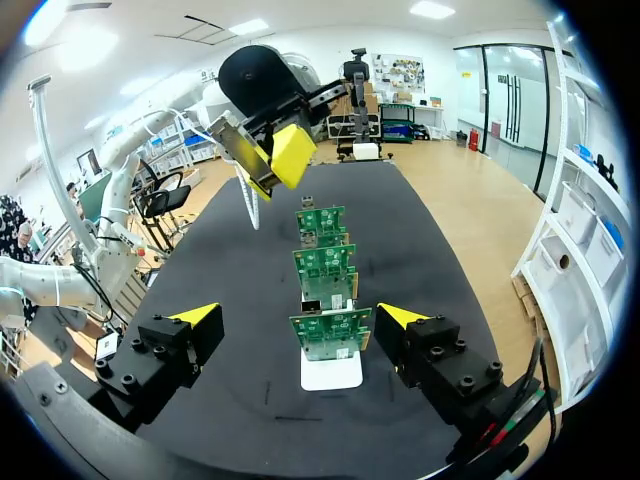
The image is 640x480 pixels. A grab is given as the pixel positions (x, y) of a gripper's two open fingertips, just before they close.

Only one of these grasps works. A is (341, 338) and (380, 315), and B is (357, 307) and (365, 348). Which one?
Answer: B

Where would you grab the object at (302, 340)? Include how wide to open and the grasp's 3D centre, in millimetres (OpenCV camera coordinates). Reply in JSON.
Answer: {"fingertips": [[281, 334], [379, 315]], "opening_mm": 87, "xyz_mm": [22, 80, 167]}

